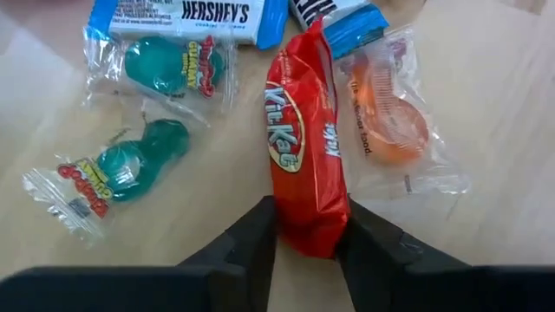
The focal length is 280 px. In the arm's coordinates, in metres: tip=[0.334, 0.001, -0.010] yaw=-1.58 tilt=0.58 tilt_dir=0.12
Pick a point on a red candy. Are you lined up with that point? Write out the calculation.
Red candy: pixel (305, 151)
Spot straight below the gripper: (305, 207)
Gap right in the image ~ 0.000 m
Gap up in the image ~ 0.017 m
Image right, in the arm's axes = (cos(yaw), sin(yaw)) = (cos(-1.58), sin(-1.58)) = (-0.009, -1.000)
Image up, in the arm's axes = (-sin(yaw), cos(yaw)) = (1.000, -0.009)
Move = gap right * image right + gap up * image up = 0.000 * (-0.009, -1.000) + 0.017 * (1.000, -0.009) = (0.017, 0.000) m
Goal = tip + move = (0.334, 0.001) + (0.017, 0.000) = (0.351, 0.001) m
Distance to move = sqrt(0.017**2 + 0.000**2) = 0.017 m
Lined up (within 0.02 m)? 0.017 < 0.02, so yes
